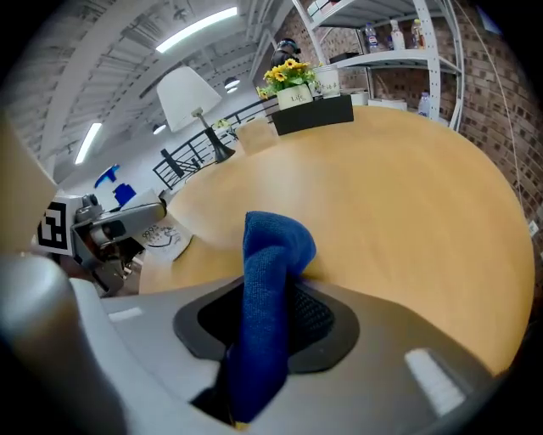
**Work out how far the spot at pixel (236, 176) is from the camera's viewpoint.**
30.5 cm

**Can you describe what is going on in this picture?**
A gripper in the foreground holds a dark blue cloth in front of a rounded, light wooden table. Another robot arm with a black-and-white marker reaches in from the left, and a lamp and some yellow flowers stand toward the far side of the table. Behind them are a metal shelf, a brick wall and a white ceiling with bright strip lights.

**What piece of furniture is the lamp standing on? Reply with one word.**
Table

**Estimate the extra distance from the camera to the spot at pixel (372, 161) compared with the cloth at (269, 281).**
8.2 cm

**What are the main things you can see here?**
A wooden table, a blue cloth, a white-shaded lamp, yellow flowers in a pale pot, a black box-like holder, a blue spray bottle top, a robot arm and a metal shelf with bottles.

